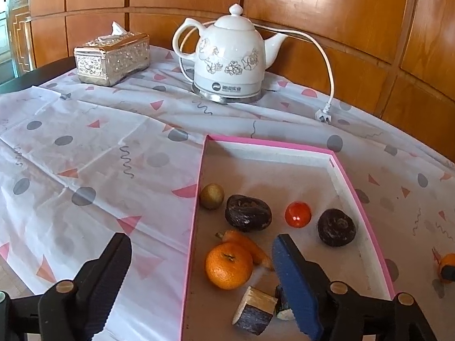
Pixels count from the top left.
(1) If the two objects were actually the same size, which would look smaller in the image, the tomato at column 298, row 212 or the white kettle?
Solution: the white kettle
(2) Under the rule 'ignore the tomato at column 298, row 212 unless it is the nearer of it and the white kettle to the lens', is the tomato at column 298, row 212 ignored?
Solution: no
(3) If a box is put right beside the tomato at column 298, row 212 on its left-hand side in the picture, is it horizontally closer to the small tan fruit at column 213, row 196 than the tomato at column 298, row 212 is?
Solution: yes
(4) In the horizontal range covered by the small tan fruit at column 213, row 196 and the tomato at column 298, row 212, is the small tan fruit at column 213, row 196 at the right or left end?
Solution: left
